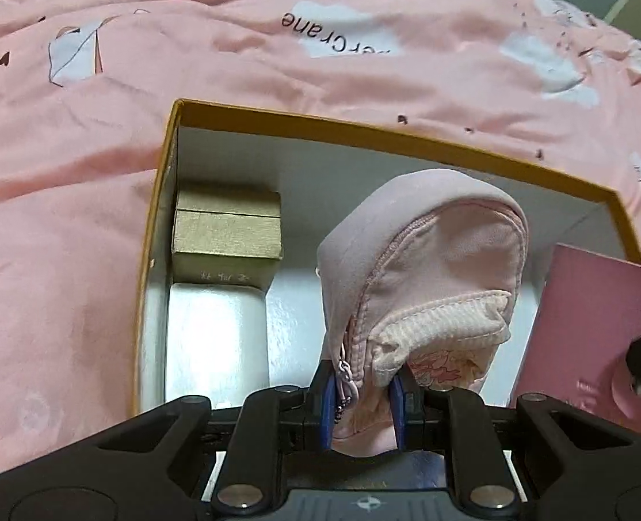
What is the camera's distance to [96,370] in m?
0.172

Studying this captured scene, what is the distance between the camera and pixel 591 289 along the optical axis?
166 mm

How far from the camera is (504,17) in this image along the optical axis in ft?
1.754

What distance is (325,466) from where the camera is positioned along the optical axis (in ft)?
0.681

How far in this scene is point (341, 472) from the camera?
0.681 feet

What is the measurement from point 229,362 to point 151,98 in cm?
18.0

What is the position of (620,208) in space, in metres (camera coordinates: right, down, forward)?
(0.215, -0.039, 0.253)

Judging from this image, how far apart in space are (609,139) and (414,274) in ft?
2.115

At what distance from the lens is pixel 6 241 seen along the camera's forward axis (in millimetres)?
165

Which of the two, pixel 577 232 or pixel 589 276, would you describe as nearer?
pixel 589 276

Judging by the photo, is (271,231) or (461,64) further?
(461,64)

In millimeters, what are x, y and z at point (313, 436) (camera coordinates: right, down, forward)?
(-2, 42, 96)

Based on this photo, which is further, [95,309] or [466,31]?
[466,31]

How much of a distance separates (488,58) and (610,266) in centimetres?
42.0

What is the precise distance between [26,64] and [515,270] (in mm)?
375

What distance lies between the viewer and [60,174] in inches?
8.31

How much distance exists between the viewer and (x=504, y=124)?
0.442 meters

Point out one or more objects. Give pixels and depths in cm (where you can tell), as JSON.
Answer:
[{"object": "pink pouch", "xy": [423, 287], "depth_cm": 13.2}, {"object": "glossy white carton", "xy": [216, 339], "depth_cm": 22.5}, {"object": "small gold carton", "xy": [225, 239], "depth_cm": 22.0}, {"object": "open box", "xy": [510, 156]}]
